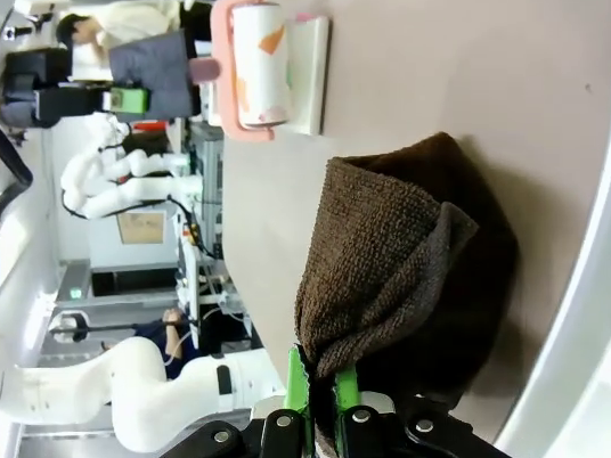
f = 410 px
Operator: Who is nearer to the camera, the point at (334, 66) or the point at (608, 252)?
Options: the point at (608, 252) | the point at (334, 66)
Robot: the point at (608, 252)
Operator: How far back from the lens is the point at (39, 348)?
Options: 366.5 cm | 1216.9 cm | 667.9 cm | 201.2 cm
Robot: 366.5 cm
Operator: Tell me the distance between the camera and the point at (532, 351).
Options: 29.4 cm | 16.0 cm
Robot: 16.0 cm
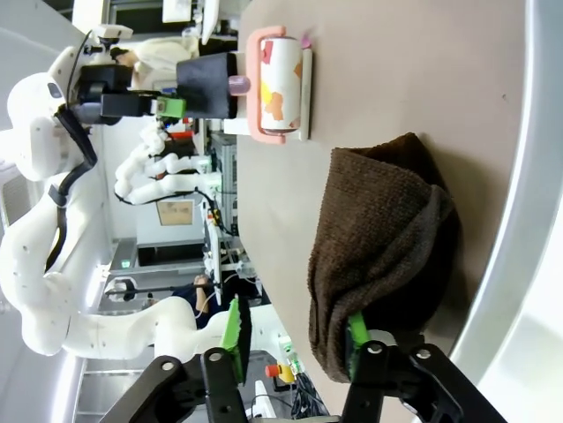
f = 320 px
Operator: Who is nearer to the camera, the point at (256, 250) or the point at (456, 131)?
Options: the point at (256, 250) | the point at (456, 131)
Robot: the point at (456, 131)
Operator: How far back from the lens is the point at (207, 71)?
Options: 37.5 cm | 15.1 cm | 9.6 cm | 23.8 cm
Robot: 37.5 cm
Operator: Tell me the distance between the camera and the point at (182, 203).
Options: 140.6 cm | 624.2 cm | 66.7 cm | 296.2 cm
Robot: 296.2 cm
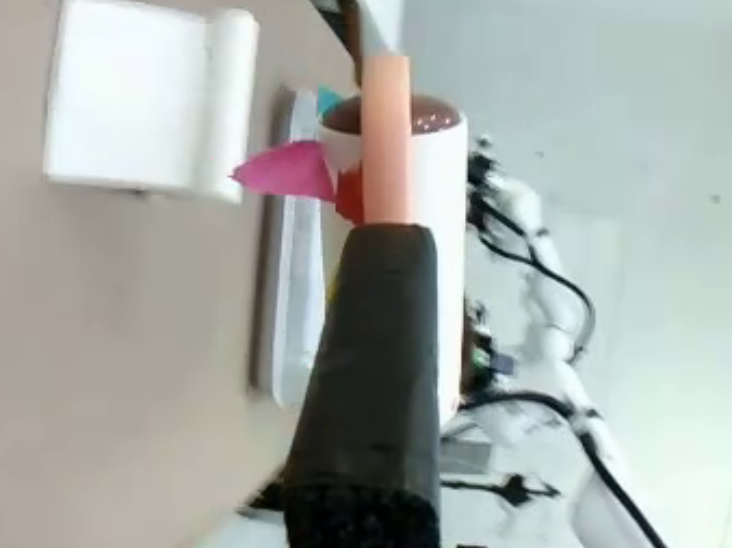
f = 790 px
Operator: Who is nearer to the camera, the point at (622, 274) or the point at (48, 284)?
Options: the point at (48, 284) | the point at (622, 274)
Robot: the point at (48, 284)
Operator: How far back from the lens is the point at (702, 102)?
Options: 613.2 cm | 245.8 cm | 388.2 cm
Robot: 388.2 cm
Operator: Tell me the distance between the camera and the point at (9, 510).
Options: 17.8 cm | 26.1 cm | 38.2 cm
Robot: 38.2 cm
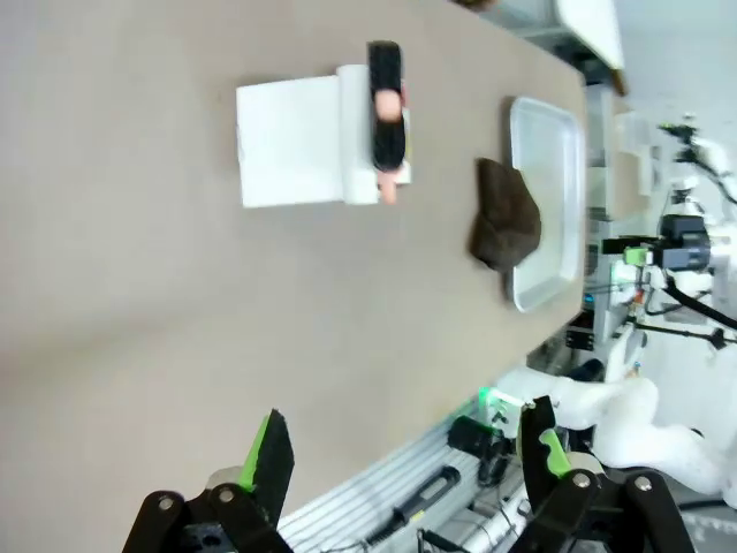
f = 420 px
Operator: Who is nearer to the camera, the point at (113, 93) or the point at (697, 144)?
Options: the point at (113, 93) | the point at (697, 144)
Robot: the point at (113, 93)
Operator: How far back from the lens is the point at (225, 139)?
Options: 65.6 cm | 31.3 cm
Robot: 31.3 cm
Operator: Tell me the distance between the camera and the point at (190, 282).
Options: 31.3 cm | 51.6 cm | 19.0 cm
Robot: 31.3 cm
